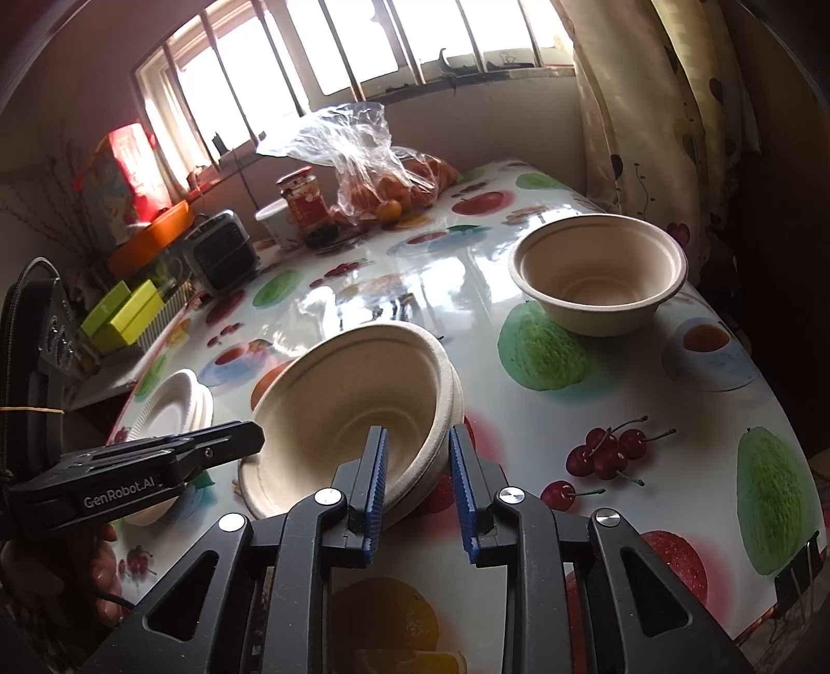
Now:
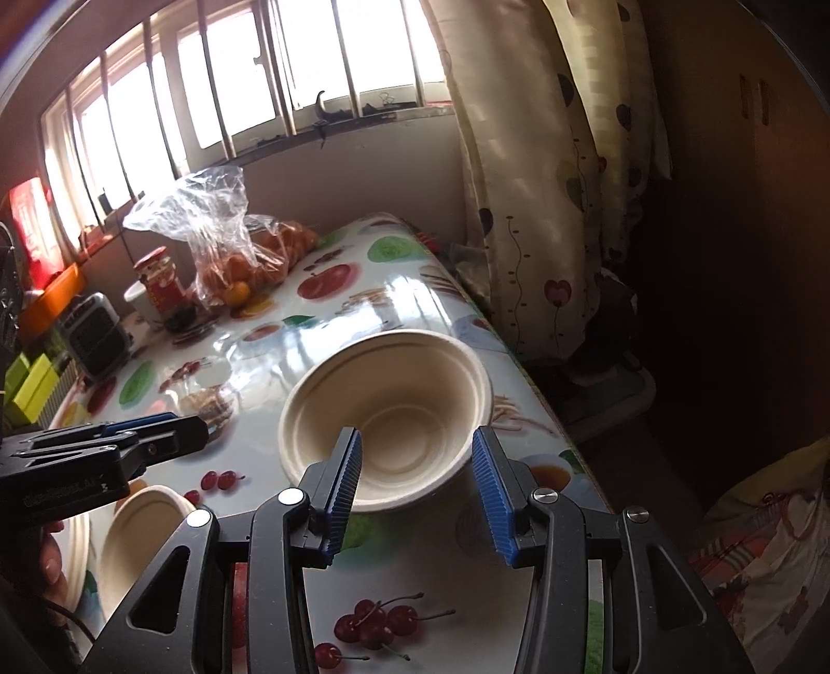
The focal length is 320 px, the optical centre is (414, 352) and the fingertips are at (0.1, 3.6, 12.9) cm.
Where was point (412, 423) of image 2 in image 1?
[606, 289]
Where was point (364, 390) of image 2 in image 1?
[565, 260]
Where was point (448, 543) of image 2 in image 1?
[658, 373]
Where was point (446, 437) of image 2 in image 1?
[638, 298]
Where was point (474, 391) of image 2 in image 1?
[668, 257]
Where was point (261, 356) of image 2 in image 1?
[434, 252]
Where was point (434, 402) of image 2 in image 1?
[623, 273]
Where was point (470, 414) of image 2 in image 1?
[663, 275]
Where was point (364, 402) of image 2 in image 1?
[565, 270]
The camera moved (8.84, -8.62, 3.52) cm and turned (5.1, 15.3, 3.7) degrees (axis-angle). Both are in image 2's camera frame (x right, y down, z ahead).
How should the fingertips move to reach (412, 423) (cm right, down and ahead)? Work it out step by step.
In image 1: (606, 289)
Lens distortion: too large to triangulate
Depth ≈ 21.8 cm
Right of the camera ≈ -0.2 cm
Down from the camera ≈ 5.0 cm
Offset = (right, down, depth) − fingertips = (-0.2, 5.0, 21.8) − (0.1, 3.6, 12.9) = (-0.3, 1.4, 8.9) cm
Would closing now pinch that exact spot? no
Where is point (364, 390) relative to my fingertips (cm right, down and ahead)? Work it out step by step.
In image 1: (565, 260)
Lens distortion: too large to triangulate
Depth ≈ 22.8 cm
Right of the camera = (x − centre x) × depth / focal length = (364 − 414) × 22.8 / 320 = -3.6 cm
Down from the camera = (y − centre y) × depth / focal length = (390 − 352) × 22.8 / 320 = 2.7 cm
Offset = (right, down, depth) − fingertips = (-3.6, 2.7, 22.8) − (0.1, 3.6, 12.9) = (-3.7, -0.9, 9.9) cm
Would closing now pinch that exact spot? no
